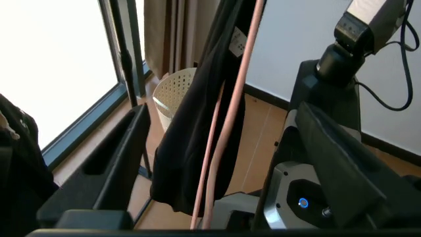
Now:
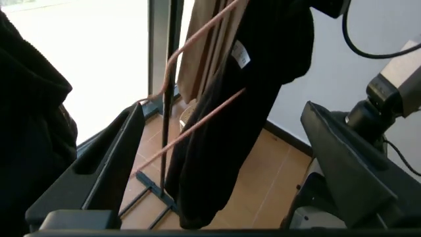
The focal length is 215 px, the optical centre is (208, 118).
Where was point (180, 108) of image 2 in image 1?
[153, 84]
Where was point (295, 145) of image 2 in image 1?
[274, 104]
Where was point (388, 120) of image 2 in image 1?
[358, 61]
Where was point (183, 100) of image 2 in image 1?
[156, 76]
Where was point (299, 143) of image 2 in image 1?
[278, 100]
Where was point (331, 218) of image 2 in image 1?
[309, 168]
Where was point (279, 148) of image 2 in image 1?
[259, 109]
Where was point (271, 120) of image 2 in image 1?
[250, 83]
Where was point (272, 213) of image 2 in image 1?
[260, 172]
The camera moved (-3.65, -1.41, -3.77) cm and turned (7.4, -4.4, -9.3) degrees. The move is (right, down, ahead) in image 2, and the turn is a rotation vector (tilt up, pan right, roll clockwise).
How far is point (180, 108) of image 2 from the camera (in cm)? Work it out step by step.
Same point in image 1: (153, 84)
Lens distortion: small
With the camera's turn undone = (153, 84) rotated by (-7.4, 4.4, 9.3) degrees = (175, 105)
Parallax in x = 175 - 180 = -5 px, too small to triangulate
Depth ~ 183.8 cm
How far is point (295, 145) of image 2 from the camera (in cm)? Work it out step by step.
Same point in image 1: (274, 104)
Lens distortion: small
With the camera's turn undone = (274, 104) rotated by (-7.4, 4.4, 9.3) degrees = (292, 144)
Parallax in x = 292 - 295 = -3 px, too small to triangulate
Depth ~ 181.2 cm
